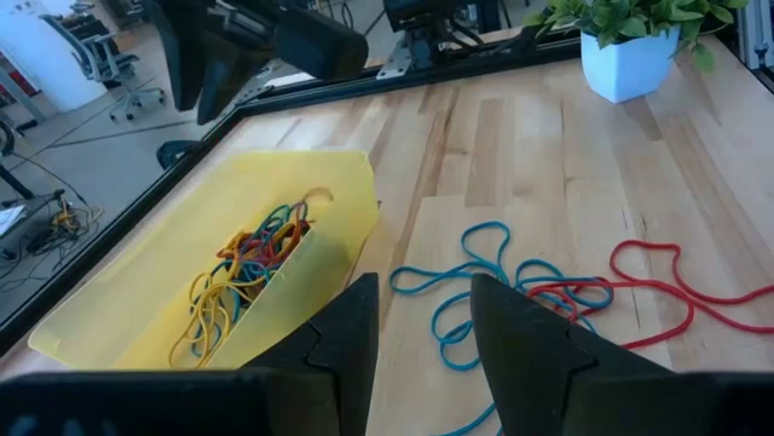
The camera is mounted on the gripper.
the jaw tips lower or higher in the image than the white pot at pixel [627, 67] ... lower
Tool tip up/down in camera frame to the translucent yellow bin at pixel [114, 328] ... down
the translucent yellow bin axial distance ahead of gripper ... 19.4cm
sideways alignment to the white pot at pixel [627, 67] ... 21.8cm to the right
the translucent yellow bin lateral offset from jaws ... 25.7cm to the left
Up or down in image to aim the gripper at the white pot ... up
